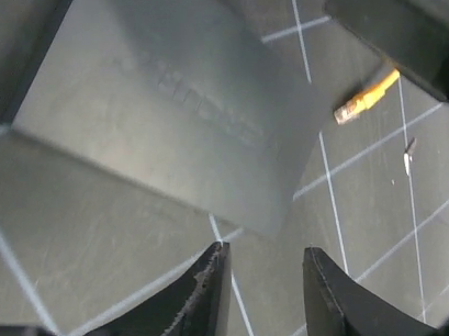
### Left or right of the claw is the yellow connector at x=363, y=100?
right

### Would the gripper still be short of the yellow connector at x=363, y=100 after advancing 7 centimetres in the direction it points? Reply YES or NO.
YES

